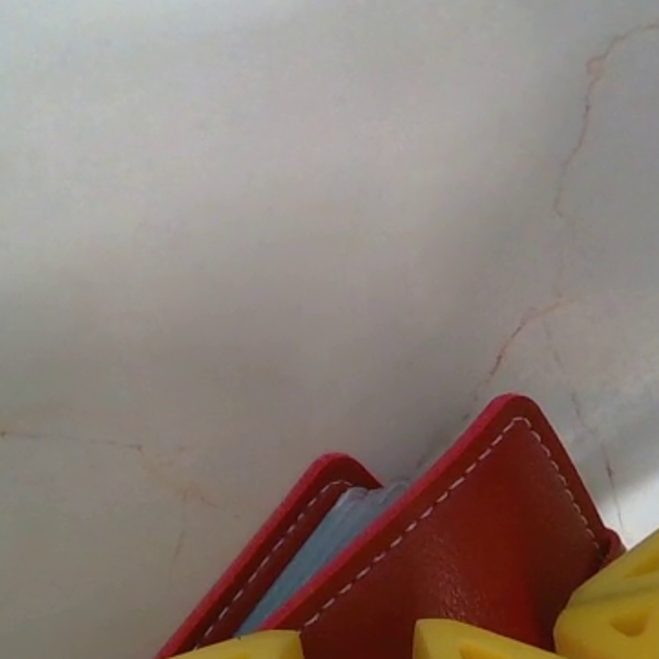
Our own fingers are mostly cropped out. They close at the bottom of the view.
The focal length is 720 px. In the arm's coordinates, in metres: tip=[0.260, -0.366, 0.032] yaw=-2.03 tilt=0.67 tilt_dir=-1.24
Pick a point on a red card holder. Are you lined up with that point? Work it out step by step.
Red card holder: at (488, 544)
Spot straight below the gripper: (348, 654)
Error right in the picture ~ 0.021 m
Error up in the picture ~ 0.012 m
Picture right, in the arm's axes = (cos(yaw), sin(yaw)) = (cos(-2.03), sin(-2.03)) = (-0.443, -0.896)
Picture up, in the arm's axes = (-sin(yaw), cos(yaw)) = (0.896, -0.443)
Move = error right * picture right + error up * picture up = 0.021 * (-0.443, -0.896) + 0.012 * (0.896, -0.443) = (0.001, -0.024) m
Goal = tip + move = (0.260, -0.366) + (0.001, -0.024) = (0.261, -0.390) m
Distance to move = sqrt(0.001**2 + (-0.024)**2) = 0.024 m
Lined up (within 0.02 m)? 0.024 >= 0.02, so no
